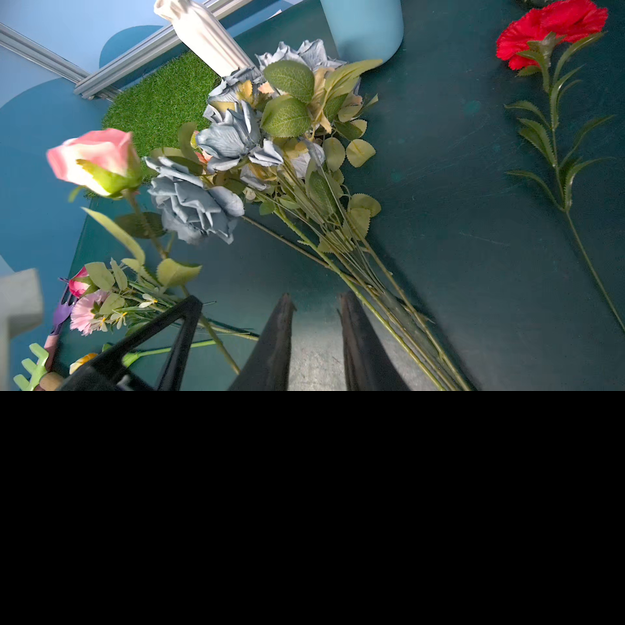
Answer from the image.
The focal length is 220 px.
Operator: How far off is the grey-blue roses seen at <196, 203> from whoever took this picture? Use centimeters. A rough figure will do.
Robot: 19 cm
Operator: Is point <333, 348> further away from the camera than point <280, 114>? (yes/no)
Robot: Yes
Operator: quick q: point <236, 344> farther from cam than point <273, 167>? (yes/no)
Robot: Yes
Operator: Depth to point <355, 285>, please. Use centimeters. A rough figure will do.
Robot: 26 cm
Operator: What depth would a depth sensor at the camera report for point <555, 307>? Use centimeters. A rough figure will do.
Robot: 19 cm
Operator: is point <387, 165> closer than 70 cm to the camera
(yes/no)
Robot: Yes
